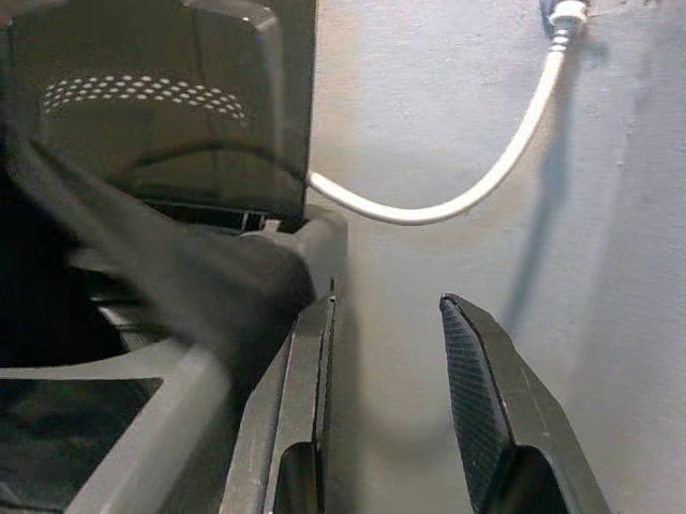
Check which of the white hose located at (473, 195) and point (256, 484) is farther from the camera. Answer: The white hose located at (473, 195)
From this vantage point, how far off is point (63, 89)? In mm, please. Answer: 496 mm
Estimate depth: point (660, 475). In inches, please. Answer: 15.4 in
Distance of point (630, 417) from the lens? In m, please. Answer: 0.448 m
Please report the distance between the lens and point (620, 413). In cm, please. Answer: 47.1 cm
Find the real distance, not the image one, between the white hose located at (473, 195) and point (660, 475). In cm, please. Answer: 30.9 cm
